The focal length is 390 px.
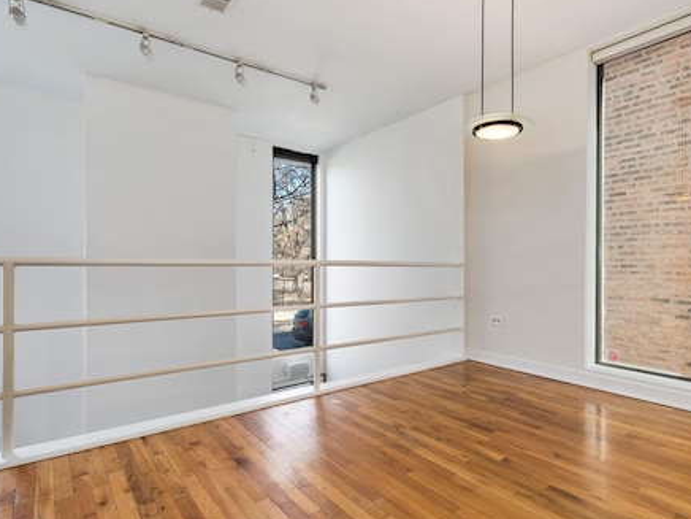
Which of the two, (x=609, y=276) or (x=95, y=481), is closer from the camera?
(x=95, y=481)

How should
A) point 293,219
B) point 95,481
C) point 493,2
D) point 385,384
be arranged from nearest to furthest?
point 95,481, point 493,2, point 385,384, point 293,219

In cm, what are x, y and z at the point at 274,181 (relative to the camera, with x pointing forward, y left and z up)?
(536, 89, 102)

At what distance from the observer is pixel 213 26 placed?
279 cm

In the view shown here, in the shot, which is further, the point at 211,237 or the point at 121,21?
the point at 211,237

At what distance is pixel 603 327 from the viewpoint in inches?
110

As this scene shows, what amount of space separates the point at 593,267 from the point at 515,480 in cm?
190

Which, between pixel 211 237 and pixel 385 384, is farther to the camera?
pixel 211 237

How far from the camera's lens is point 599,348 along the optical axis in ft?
9.12

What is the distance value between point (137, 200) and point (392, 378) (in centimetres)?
268

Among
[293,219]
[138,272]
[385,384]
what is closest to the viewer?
[385,384]

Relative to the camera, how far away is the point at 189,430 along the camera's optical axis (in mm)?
2186

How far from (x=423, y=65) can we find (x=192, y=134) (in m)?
2.24

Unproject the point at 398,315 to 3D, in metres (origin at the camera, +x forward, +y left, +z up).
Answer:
(4.40, -0.62, -0.63)

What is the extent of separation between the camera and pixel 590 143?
2.81 meters

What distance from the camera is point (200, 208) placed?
13.0ft

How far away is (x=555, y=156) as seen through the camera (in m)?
3.00

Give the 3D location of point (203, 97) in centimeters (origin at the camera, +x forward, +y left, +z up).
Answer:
(391, 130, 152)

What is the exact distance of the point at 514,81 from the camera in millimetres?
3342

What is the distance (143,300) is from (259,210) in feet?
6.05

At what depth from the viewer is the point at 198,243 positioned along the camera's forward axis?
3.94 m

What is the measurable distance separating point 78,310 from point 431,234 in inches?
133

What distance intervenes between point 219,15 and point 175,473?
2646mm
